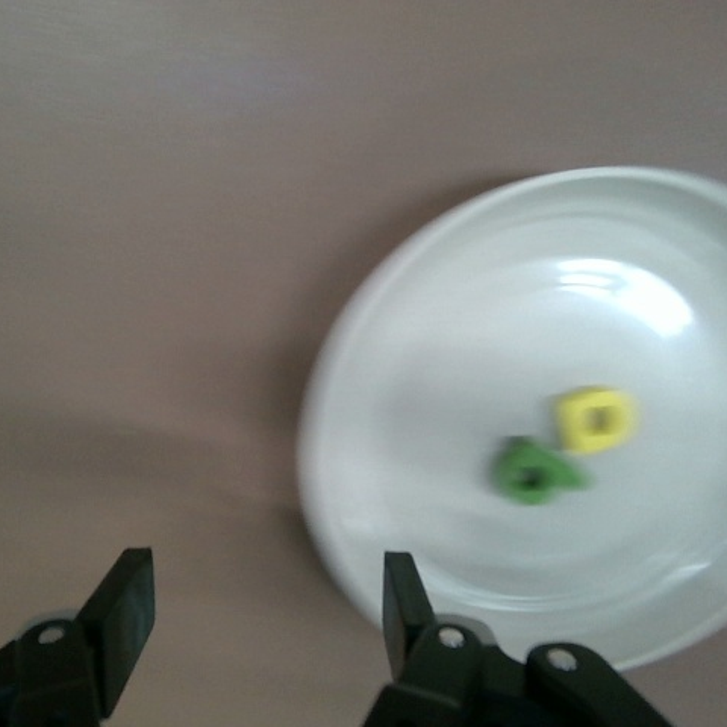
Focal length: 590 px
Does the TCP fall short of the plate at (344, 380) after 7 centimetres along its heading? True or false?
False.
